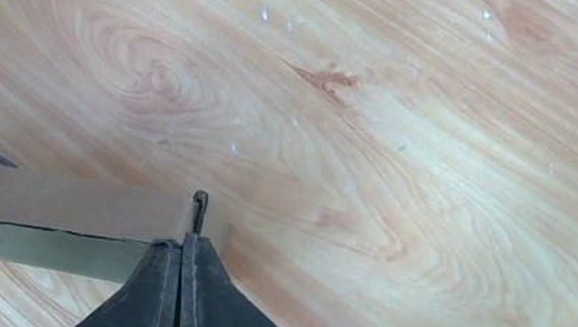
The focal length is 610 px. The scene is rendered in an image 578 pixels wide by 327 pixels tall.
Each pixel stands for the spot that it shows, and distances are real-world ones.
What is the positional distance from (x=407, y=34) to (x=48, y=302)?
0.17m

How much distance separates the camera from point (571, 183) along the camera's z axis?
237mm

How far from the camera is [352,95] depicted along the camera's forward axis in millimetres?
239

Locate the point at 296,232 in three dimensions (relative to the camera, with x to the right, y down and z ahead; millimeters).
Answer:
(2, 26, 232)

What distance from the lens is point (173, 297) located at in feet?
0.33

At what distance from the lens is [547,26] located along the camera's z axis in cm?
24.4

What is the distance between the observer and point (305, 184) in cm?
23.5

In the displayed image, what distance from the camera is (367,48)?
24.2 centimetres

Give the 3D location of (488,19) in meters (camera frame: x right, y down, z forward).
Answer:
(0.072, -0.054, 0.244)

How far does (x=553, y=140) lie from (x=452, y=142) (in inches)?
1.37

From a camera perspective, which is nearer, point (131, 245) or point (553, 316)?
point (131, 245)

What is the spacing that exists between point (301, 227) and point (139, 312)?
14.3cm

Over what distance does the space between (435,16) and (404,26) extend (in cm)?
1.2

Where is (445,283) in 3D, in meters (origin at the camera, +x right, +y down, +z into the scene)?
(0.055, 0.044, 0.232)

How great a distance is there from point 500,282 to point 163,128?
0.447 feet

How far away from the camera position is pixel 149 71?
23.8 cm

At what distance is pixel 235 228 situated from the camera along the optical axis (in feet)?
0.76

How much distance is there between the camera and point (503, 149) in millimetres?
238

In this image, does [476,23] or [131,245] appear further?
[476,23]

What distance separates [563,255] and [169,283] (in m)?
0.17
